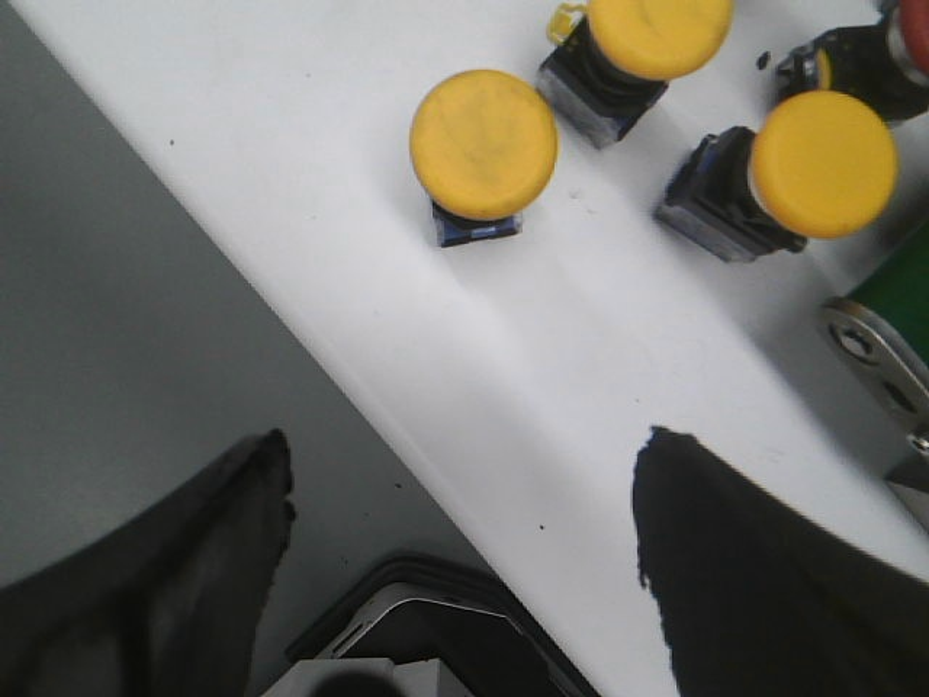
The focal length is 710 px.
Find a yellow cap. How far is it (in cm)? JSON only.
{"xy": [482, 134], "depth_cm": 18.0}
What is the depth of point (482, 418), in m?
0.251
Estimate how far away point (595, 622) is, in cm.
25.2
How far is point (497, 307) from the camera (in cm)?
25.3
